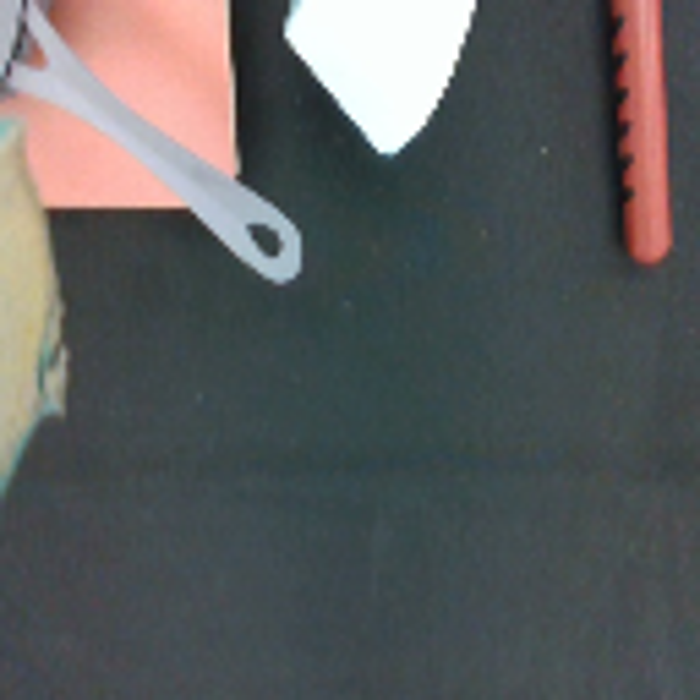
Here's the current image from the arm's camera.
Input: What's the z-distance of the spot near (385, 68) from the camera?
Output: 21.6 centimetres
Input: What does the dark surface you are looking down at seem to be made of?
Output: It looks like dark cloth, with a faint crease running across it.
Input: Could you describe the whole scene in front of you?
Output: I see a dark surface with several objects cut off by the edges of the view. A grey handle lies over a flat-looking salmon-pink item at the upper left, with a ragged beige item below it. A bright white item is at the top, and a reddish rod with a jagged edge is at the upper right.
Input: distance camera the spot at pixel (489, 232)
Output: 29.4 centimetres
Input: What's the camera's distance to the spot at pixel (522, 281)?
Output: 30.2 centimetres
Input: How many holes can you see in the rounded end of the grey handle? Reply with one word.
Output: One
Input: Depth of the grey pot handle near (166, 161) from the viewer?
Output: 21.0 centimetres
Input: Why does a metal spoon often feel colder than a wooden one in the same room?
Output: Metal conducts heat away from your hand faster than wood does.
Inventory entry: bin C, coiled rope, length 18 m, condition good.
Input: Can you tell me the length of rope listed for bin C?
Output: 18 m
